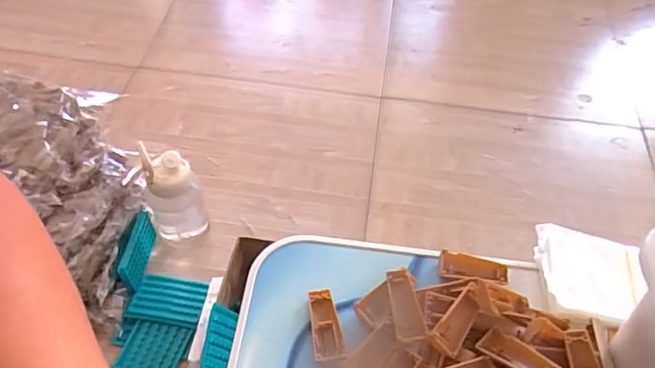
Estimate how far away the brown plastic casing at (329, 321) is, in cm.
35.4
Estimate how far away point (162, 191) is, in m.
0.88
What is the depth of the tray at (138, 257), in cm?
92.4
